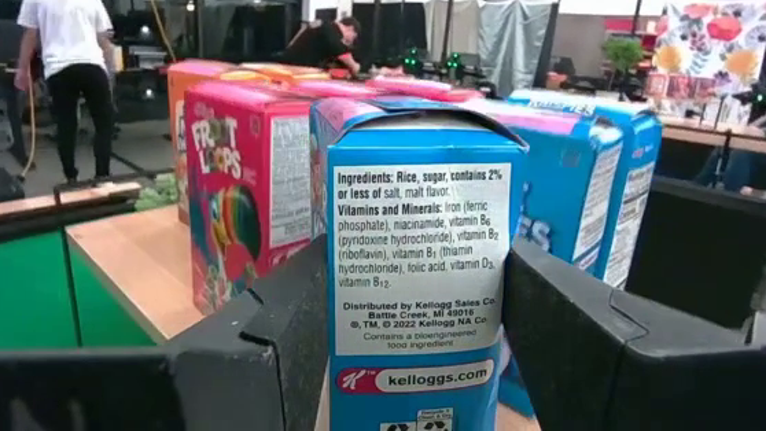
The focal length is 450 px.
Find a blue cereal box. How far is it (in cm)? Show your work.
Pixel: (422, 282)
Edge pixels: (327, 271), (503, 271)
Apparent size = 503 − 327 = 176 px
Real size ≈ 3.5 cm
Distance from the camera = focal length × real size / apparent size = 450 × 3.5 / 176 = 8.9 cm
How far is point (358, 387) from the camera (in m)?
0.091
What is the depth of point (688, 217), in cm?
206.1
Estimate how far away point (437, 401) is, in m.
0.095
